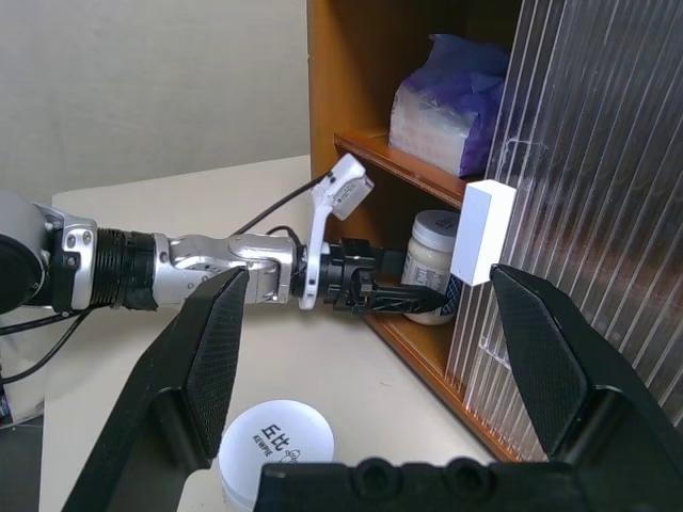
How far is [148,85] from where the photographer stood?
33.09 inches

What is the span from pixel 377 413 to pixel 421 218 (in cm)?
14.9

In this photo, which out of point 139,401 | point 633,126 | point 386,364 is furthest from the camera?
point 386,364

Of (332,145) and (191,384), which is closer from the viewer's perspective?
(191,384)

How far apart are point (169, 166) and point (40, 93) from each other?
26.2cm

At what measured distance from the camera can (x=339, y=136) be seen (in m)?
0.342

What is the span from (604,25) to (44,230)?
0.309 meters

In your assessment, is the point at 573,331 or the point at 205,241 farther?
the point at 205,241

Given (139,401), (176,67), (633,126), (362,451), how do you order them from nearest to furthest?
(139,401)
(633,126)
(362,451)
(176,67)

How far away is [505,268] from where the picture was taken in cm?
10.7

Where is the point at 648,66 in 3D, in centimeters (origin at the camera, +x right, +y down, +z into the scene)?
(10.7, -6.5, 14.3)

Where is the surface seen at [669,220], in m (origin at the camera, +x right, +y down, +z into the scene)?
(0.119, -0.013, 0.149)

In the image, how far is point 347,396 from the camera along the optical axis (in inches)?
12.03

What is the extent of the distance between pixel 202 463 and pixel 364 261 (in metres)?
0.266

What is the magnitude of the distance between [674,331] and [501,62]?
194 millimetres

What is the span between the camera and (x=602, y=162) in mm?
163

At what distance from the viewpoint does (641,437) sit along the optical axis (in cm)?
6.2

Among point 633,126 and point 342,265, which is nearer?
point 633,126

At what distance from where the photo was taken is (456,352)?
27.5 cm

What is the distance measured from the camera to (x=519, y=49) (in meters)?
0.181

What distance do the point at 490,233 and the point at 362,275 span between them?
0.139m

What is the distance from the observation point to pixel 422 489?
0.061 metres

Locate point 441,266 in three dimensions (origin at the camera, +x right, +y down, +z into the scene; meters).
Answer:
(0.080, 0.008, 0.321)
